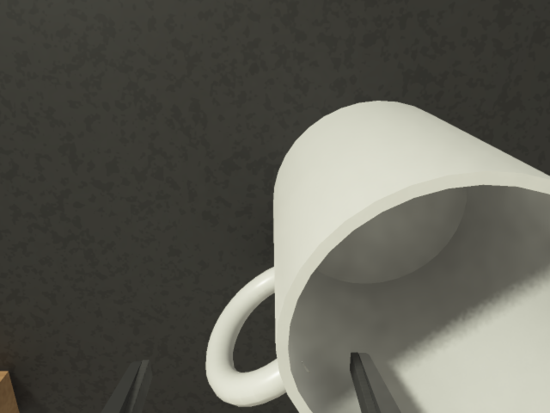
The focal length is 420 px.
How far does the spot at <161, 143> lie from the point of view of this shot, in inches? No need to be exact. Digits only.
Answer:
7
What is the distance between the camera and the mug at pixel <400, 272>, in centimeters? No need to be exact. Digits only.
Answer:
20
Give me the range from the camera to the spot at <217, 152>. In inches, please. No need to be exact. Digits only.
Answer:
7
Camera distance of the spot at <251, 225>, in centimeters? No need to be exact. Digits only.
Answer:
20
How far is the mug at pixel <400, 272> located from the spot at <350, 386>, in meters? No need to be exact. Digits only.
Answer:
0.08
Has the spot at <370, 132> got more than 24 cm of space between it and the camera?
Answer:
No.
